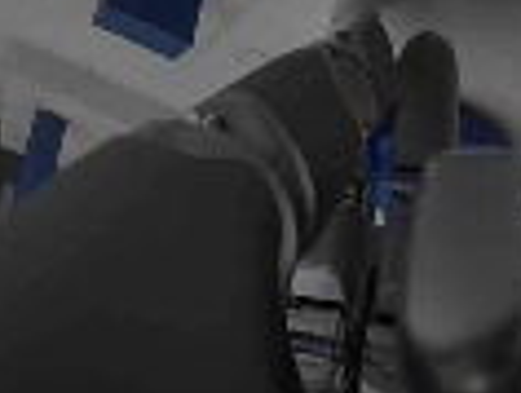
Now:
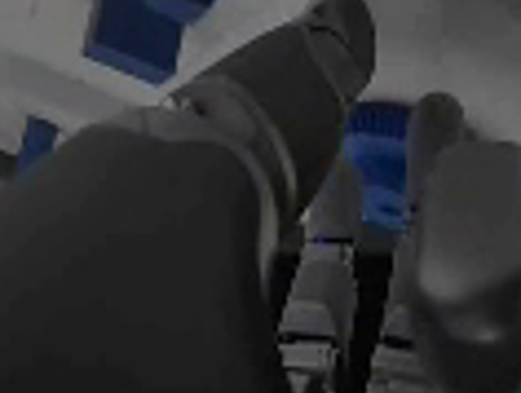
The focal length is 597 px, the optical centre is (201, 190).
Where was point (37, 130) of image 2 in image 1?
[45, 122]
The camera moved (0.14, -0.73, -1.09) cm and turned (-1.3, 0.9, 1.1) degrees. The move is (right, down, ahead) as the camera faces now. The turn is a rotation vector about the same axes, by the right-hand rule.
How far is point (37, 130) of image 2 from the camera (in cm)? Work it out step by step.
In image 1: (45, 122)
Lens distortion: too large to triangulate
Depth ~ 28.0 cm
